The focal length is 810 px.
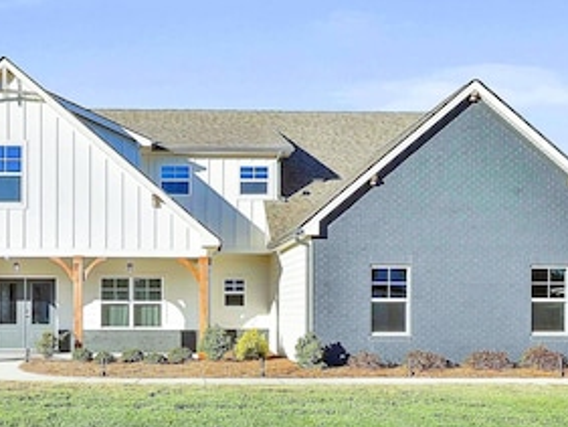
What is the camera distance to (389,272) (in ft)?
65.0

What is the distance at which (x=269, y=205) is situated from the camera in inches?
953

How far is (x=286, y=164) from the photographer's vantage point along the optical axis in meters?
25.8

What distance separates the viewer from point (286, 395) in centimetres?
1452

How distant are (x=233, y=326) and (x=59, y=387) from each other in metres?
9.29

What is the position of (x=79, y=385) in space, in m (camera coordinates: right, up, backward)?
(-4.01, -3.38, -15.54)

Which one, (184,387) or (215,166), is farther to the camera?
(215,166)

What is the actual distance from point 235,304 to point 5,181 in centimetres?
774

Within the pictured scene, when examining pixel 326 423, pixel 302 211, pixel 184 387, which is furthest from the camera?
pixel 302 211

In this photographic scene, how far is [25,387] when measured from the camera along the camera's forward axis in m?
15.0

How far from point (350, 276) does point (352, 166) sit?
7029 millimetres

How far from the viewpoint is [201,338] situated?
66.7 feet

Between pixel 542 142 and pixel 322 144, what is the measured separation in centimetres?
837

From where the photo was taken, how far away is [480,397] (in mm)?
14692

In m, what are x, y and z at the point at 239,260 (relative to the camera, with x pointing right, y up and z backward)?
(-1.36, -1.40, -24.51)

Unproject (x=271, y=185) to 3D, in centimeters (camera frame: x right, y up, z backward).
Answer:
(-39, 84, -2451)

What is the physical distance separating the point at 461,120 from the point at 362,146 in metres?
7.00

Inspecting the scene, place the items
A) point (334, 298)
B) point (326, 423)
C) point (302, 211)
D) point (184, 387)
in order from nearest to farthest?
point (326, 423) → point (184, 387) → point (334, 298) → point (302, 211)

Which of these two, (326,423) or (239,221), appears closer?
(326,423)

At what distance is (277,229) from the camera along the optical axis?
75.9 ft

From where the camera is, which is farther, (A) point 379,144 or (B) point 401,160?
(A) point 379,144

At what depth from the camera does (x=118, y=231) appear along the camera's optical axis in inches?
819

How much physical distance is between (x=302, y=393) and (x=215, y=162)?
1091 cm
